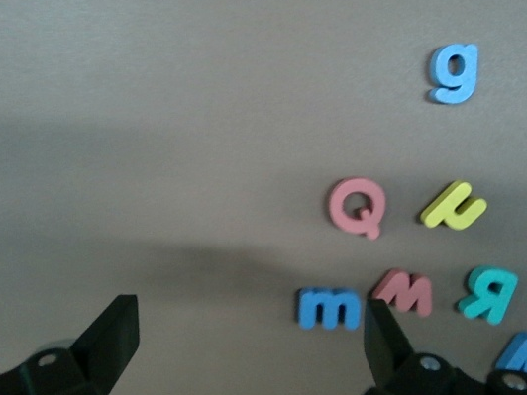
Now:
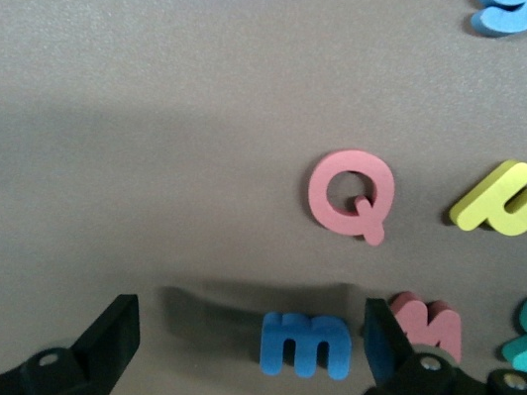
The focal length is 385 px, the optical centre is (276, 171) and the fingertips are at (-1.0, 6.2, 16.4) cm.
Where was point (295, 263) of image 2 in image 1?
[322, 253]
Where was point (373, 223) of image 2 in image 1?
[372, 224]
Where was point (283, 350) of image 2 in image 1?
[315, 312]
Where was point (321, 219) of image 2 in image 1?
[338, 223]
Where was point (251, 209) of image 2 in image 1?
[291, 218]
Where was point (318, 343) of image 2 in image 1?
[338, 305]
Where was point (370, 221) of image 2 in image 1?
[370, 223]
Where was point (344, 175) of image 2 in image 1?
[353, 194]
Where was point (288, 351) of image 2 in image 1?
[319, 312]
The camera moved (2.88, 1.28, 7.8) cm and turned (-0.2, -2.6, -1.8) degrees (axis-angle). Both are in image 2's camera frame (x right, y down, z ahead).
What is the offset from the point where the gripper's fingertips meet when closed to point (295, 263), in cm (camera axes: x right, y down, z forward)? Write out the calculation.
Match in image 1: (322, 253)
Lens distortion: small
Corrected for the turn = (322, 253) rotated by (0.2, 2.6, 1.8) degrees = (337, 254)
Disparity in x = 337 - 295 = 42 px
Pixels from centre = 337 - 276 = 61 px
Depth = (focal length · move right - pixels from centre · move ahead) / disparity = (385 · 2.88 - 61 · 7.8) / 42 = (1108.8 - 475.8) / 42 = 633 / 42 = 15.1 cm
Right of the camera = (x - centre x) · depth / focal length = (295 - 276) · 15.1 / 385 = 0.7 cm
Down from the camera = (y - centre y) · depth / focal length = (263 - 171) · 15.1 / 385 = 3.6 cm
From the fingertips = (right, down, depth) - fingertips = (0.7, 3.6, 15.1) - (-1.0, 6.2, 16.4) = (1.7, -2.6, -1.3) cm
Is that point where the fingertips would close? no
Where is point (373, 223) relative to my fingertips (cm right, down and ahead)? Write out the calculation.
Match in image 1: (372, 224)
Lens distortion: small
Corrected for the turn = (372, 224) rotated by (0.2, 2.6, 1.8) degrees = (389, 227)
Disparity in x = 389 - 373 = 16 px
Pixels from centre = 389 - 276 = 113 px
Depth = (focal length · move right - pixels from centre · move ahead) / disparity = (385 · 2.88 - 113 · 7.8) / 16 = (1108.8 - 881.4) / 16 = 227.4 / 16 = 14.2 cm
Right of the camera = (x - centre x) · depth / focal length = (373 - 276) · 14.2 / 385 = 3.6 cm
Down from the camera = (y - centre y) · depth / focal length = (223 - 171) · 14.2 / 385 = 1.9 cm
From the fingertips = (right, down, depth) - fingertips = (3.6, 1.9, 14.2) - (-1.0, 6.2, 16.4) = (4.6, -4.3, -2.2) cm
Is that point where the fingertips would close? no
